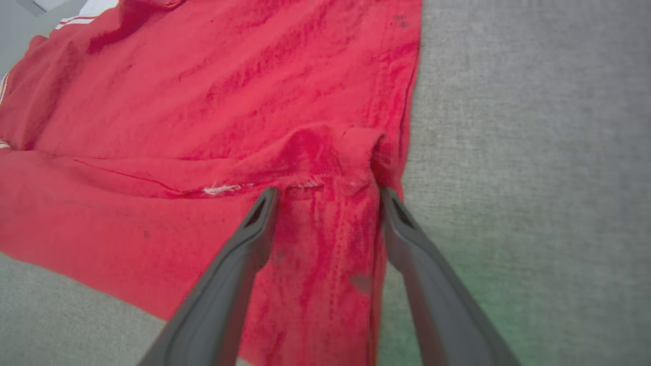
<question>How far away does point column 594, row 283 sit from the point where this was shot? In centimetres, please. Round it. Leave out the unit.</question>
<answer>8</answer>
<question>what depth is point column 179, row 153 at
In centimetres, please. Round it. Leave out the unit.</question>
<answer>14</answer>
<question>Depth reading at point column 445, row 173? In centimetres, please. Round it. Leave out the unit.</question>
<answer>10</answer>
